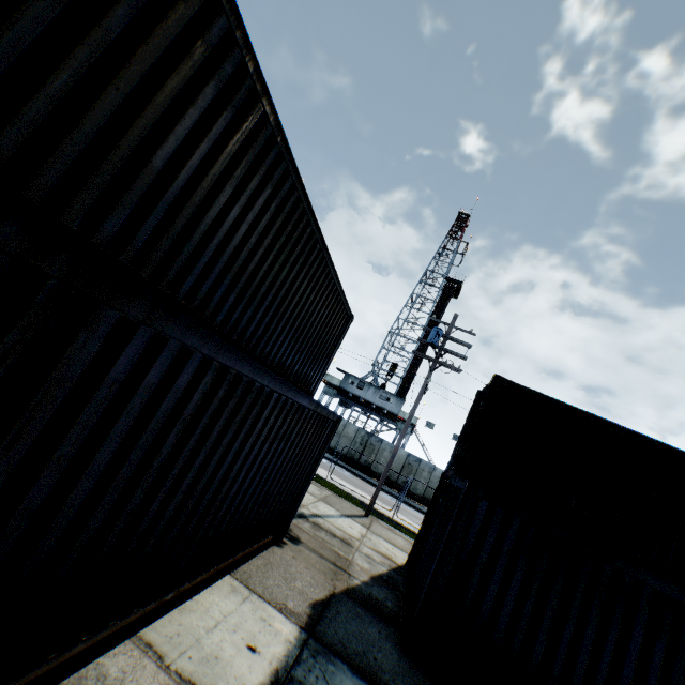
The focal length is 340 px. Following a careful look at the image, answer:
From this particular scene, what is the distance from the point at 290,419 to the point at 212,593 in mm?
2567

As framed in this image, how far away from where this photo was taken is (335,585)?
6.83m

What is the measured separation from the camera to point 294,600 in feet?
18.4

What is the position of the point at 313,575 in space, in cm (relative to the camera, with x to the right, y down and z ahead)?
(-58, 461, 679)

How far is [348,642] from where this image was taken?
523cm

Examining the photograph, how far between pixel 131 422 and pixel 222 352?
890 millimetres

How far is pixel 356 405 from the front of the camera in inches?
1470

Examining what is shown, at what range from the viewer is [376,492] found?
14.4m

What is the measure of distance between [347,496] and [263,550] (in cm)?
1056

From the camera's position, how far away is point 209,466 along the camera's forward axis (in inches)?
144

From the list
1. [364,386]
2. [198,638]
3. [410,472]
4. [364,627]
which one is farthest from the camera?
[364,386]

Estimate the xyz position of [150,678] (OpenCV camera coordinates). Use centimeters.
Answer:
(-178, 312, 318)

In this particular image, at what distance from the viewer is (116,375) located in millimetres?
2174

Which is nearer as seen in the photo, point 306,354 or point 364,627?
point 364,627

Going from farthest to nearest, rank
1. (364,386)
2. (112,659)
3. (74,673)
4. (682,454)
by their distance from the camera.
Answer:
(364,386)
(682,454)
(112,659)
(74,673)

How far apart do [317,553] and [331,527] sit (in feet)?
8.61

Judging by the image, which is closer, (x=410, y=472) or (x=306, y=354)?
(x=306, y=354)

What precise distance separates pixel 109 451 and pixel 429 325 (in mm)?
42300

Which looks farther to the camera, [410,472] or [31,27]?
[410,472]

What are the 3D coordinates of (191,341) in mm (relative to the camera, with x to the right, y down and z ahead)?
(-1169, -4, 2645)

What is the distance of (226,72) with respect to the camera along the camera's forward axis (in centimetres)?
365

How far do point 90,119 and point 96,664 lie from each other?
184 inches

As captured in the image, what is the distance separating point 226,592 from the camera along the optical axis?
493 centimetres
